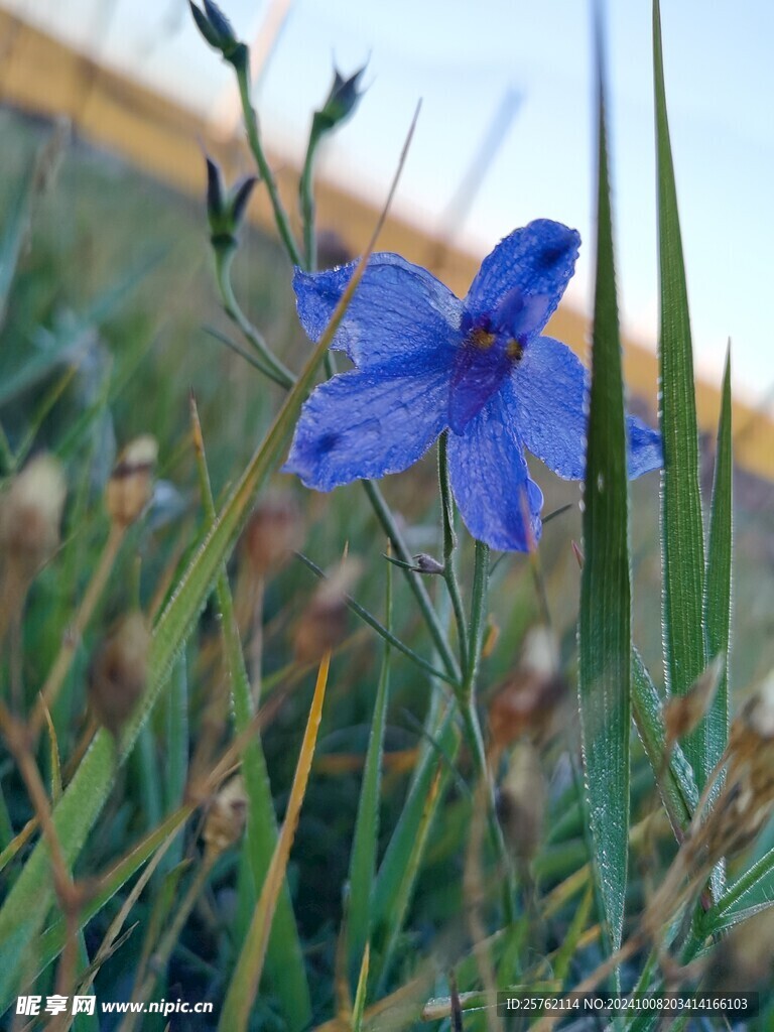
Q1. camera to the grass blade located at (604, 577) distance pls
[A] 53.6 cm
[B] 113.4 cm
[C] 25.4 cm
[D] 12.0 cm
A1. [D] 12.0 cm

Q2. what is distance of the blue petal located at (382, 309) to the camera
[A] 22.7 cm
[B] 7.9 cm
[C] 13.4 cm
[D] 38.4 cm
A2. [C] 13.4 cm

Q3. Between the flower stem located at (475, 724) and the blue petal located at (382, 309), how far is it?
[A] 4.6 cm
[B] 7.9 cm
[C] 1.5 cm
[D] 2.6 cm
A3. [A] 4.6 cm

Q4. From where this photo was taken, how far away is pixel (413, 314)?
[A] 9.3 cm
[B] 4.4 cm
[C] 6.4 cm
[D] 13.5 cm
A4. [D] 13.5 cm

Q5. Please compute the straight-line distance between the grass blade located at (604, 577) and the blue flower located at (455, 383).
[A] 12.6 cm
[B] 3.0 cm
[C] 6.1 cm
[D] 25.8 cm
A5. [B] 3.0 cm

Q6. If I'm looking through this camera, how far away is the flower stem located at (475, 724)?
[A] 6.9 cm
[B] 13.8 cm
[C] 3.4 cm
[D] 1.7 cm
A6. [B] 13.8 cm

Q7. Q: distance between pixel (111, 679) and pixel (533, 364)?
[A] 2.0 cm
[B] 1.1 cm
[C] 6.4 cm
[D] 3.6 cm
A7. [C] 6.4 cm

